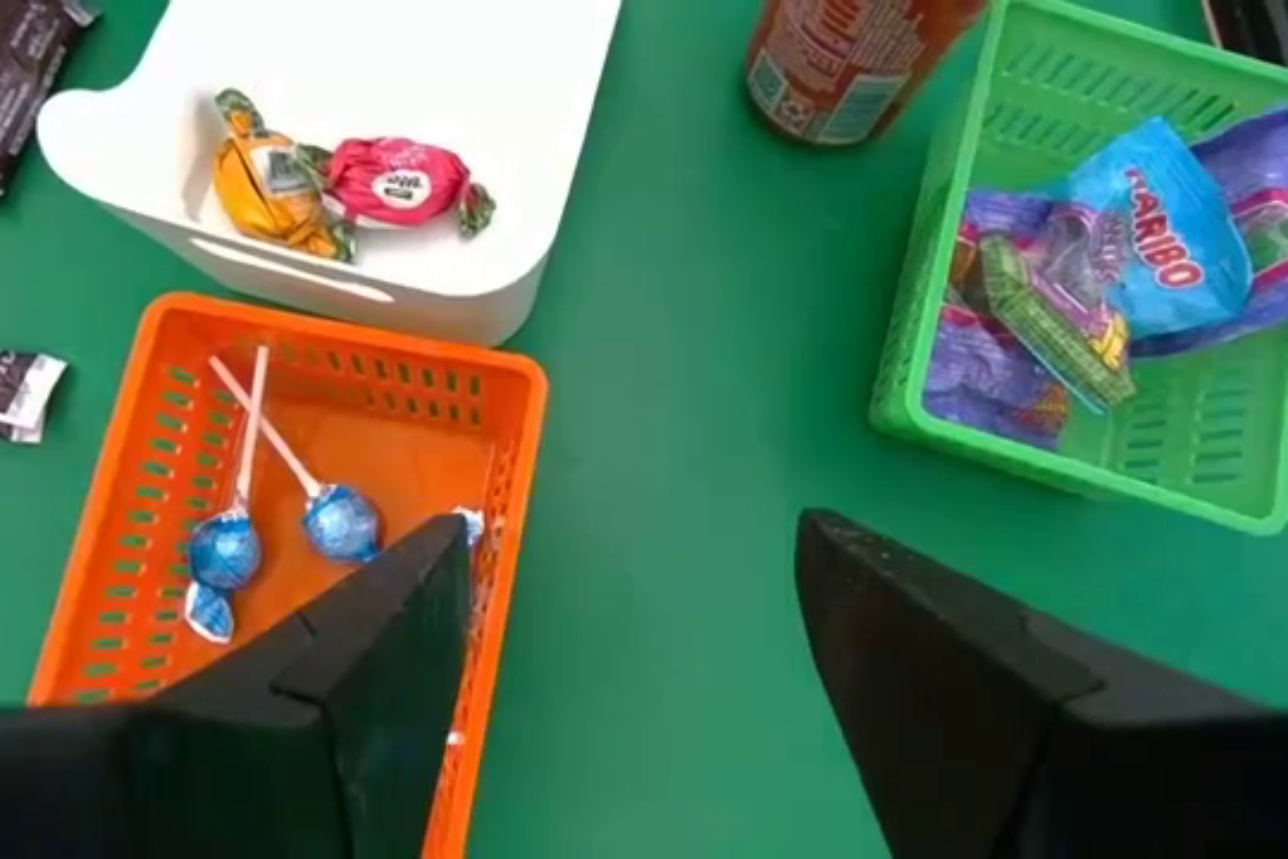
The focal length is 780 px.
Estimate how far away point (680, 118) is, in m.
0.298
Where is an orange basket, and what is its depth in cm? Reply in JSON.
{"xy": [404, 413], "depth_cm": 25.8}
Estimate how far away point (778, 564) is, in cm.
26.6
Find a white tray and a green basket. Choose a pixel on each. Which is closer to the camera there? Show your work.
White tray: pixel (451, 72), depth ~ 28.9 cm
Green basket: pixel (1084, 72), depth ~ 26.0 cm
Compare the depths: 26.0 < 28.9
Closer: green basket
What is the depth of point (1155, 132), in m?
0.246
